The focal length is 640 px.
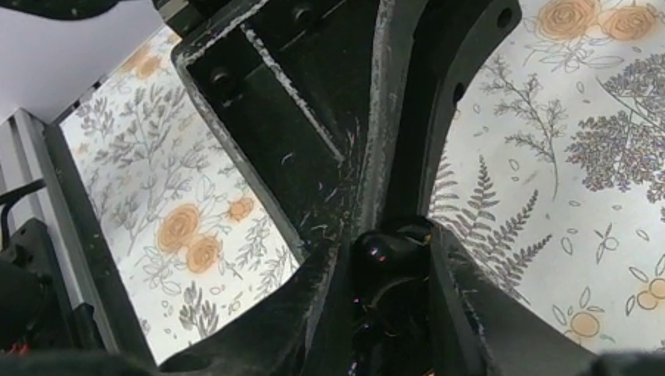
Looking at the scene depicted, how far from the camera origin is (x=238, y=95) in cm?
18.5

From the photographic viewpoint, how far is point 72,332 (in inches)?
18.33

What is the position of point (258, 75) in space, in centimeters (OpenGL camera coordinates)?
(-2.1, 3.2, -18.4)

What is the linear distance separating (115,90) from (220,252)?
280mm

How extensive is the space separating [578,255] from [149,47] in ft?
1.615

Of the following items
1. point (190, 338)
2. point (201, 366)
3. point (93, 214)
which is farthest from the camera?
point (93, 214)

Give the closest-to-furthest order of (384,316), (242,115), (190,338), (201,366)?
(201,366), (384,316), (242,115), (190,338)

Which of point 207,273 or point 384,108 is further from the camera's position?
point 207,273

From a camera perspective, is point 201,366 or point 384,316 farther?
point 384,316

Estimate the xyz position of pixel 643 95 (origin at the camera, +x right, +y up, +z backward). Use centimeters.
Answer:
(16.6, 4.9, -32.4)

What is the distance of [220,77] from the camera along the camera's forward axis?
183 mm

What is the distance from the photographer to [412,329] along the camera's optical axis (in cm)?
14.9

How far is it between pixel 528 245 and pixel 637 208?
5.6cm

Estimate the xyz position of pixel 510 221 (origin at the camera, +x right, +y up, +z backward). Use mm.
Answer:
(94, -18, -329)

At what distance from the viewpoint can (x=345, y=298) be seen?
13.6 centimetres

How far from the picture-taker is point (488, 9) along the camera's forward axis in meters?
0.205

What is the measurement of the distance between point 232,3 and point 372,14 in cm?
4.0

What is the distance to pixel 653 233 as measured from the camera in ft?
0.934

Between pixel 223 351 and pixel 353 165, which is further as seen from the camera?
pixel 353 165

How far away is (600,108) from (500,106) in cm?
6.0

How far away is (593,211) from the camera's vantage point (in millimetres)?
307

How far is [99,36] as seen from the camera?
73.0cm

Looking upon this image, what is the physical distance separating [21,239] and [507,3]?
19.09 inches
